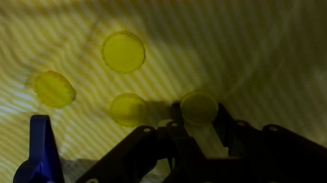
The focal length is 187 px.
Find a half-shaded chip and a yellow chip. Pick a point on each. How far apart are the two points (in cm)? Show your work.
Half-shaded chip: pixel (128, 109), depth ≈ 16.5 cm
Yellow chip: pixel (199, 106), depth ≈ 15.6 cm
Gap in the image plane ≈ 6.1 cm
Depth gap = 16.5 − 15.6 = 0.9 cm
Total distance = √(gap in the image plane² + depth gap²) = √(6.1² + 0.9²) = 6.2 cm
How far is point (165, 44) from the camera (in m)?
0.14
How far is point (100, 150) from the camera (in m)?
0.19
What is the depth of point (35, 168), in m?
0.17
